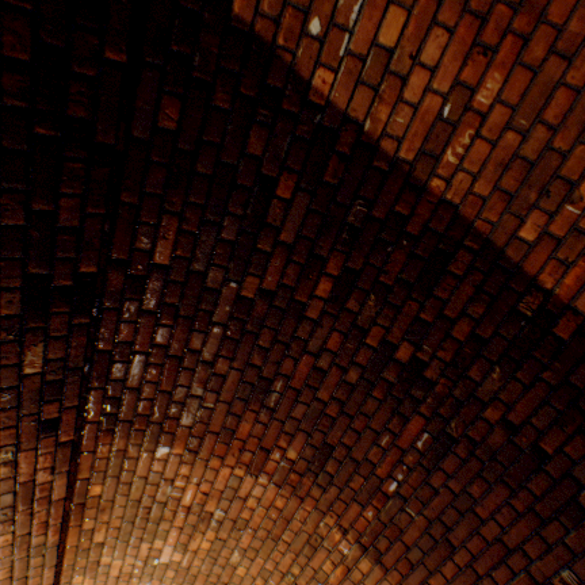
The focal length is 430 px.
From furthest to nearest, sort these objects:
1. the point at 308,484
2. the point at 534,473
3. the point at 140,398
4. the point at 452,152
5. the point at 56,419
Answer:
1. the point at 308,484
2. the point at 140,398
3. the point at 56,419
4. the point at 534,473
5. the point at 452,152

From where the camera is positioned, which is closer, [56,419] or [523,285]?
[523,285]

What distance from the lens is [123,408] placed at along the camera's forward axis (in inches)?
115

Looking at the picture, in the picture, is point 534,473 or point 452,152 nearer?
point 452,152

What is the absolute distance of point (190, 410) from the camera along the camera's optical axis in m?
3.01

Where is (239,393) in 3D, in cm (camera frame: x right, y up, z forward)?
(-32, -63, 289)

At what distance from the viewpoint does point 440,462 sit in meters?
2.52

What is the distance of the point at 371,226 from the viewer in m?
2.10

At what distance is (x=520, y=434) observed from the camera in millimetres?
2153

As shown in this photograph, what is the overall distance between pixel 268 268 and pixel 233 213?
1.18 ft

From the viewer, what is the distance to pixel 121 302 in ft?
7.86

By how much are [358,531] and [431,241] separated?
2211mm

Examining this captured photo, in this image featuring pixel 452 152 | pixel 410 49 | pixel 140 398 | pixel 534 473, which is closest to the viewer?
pixel 410 49

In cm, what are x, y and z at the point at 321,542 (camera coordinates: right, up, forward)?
(24, -186, 338)

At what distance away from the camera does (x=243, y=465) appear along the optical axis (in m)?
3.29

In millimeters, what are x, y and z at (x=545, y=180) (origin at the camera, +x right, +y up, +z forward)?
(1085, 480, 1708)

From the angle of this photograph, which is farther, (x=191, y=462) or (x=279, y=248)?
(x=191, y=462)

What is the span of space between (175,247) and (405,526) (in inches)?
88.9

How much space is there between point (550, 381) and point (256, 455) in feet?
6.71

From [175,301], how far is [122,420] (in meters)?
1.04

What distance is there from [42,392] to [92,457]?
91cm

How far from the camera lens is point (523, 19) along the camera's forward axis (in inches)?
58.9

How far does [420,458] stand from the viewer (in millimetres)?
2602
